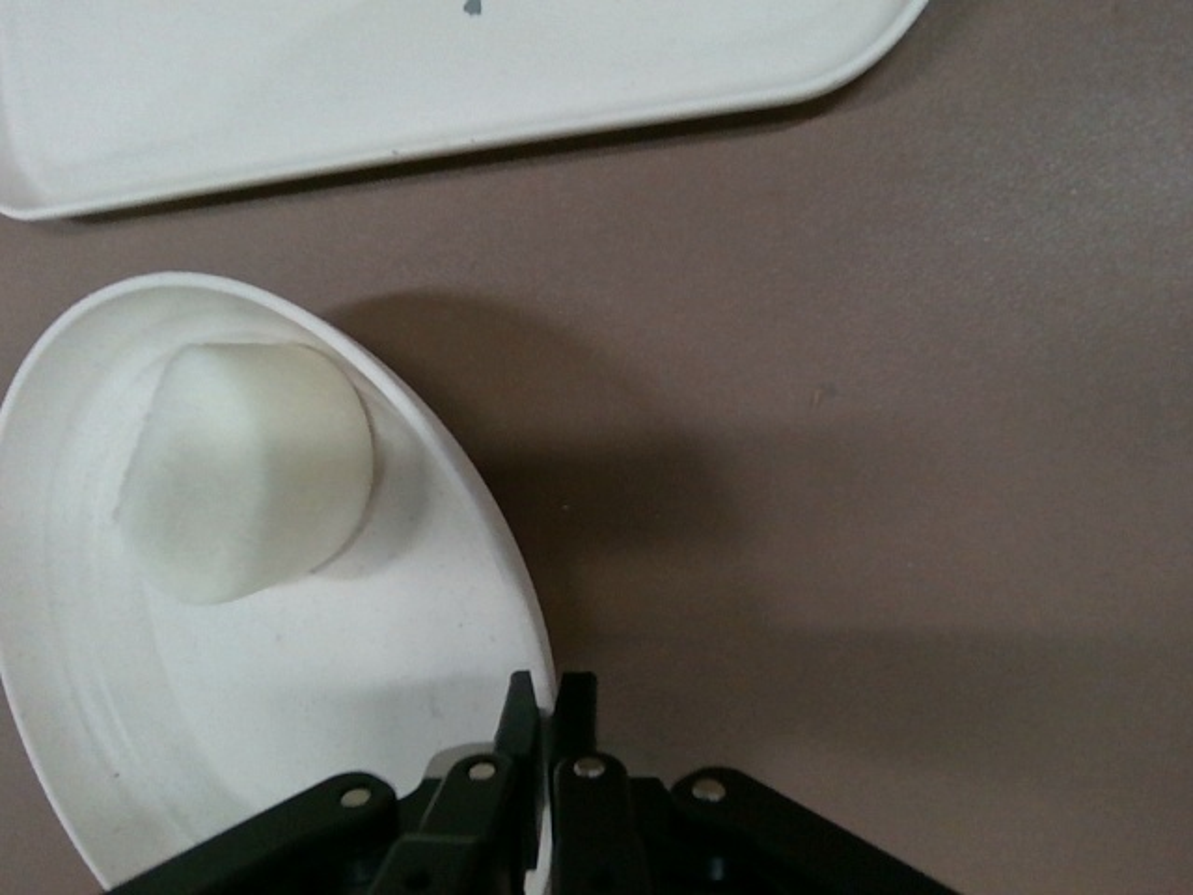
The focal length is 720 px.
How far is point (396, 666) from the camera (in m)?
0.199
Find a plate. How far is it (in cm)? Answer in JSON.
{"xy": [280, 744], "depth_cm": 21.8}
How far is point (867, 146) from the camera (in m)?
0.166
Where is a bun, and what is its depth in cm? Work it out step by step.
Pixel: (243, 467)
Edge pixels: (242, 343), (248, 592)
Apparent size = sqrt((248 - 242)^2 + (592 - 343)^2) = 249 px
Actual size: about 6.0 cm
Distance from the camera = focal length * actual size / apparent size = 720 * 6.0 / 249 = 17.3 cm
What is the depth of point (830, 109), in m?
0.165
